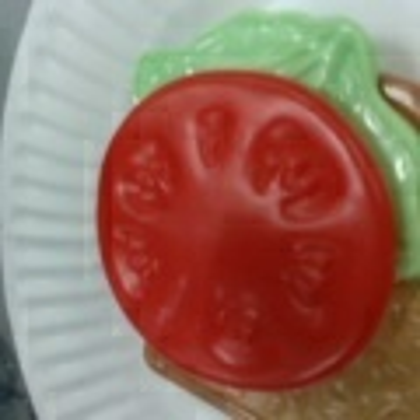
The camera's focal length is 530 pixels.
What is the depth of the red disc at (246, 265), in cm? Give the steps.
True size ≈ 6.1 cm
Edge pixels: (246, 75), (246, 386)
Apparent size = 386 - 75 = 311 px
Distance from the camera = focal length * true size / apparent size = 530 * 6.1 / 311 = 10.4 cm
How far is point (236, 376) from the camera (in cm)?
10.8
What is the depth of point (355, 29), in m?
0.10
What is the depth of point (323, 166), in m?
0.10
